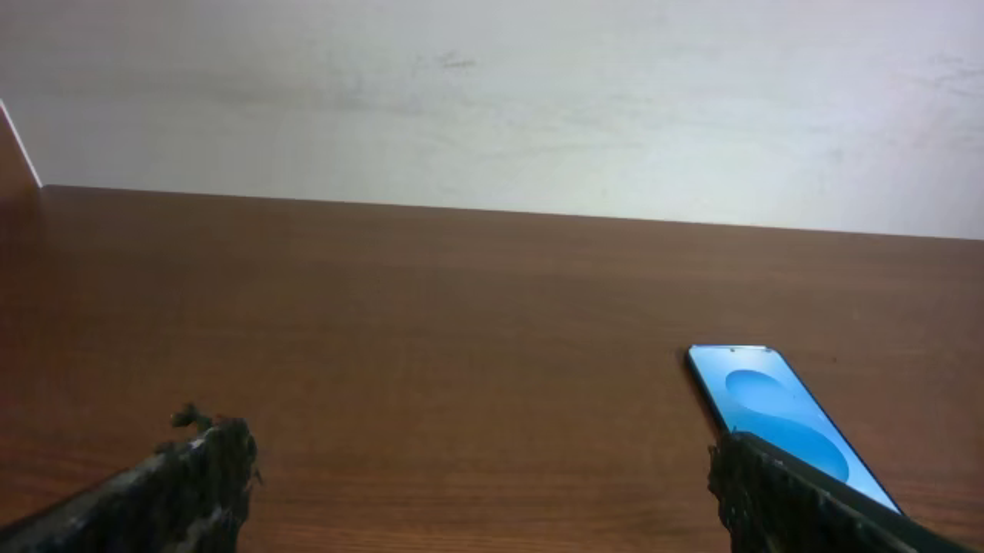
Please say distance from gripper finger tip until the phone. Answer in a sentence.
The phone sits 12.5in from the gripper's fingertips.
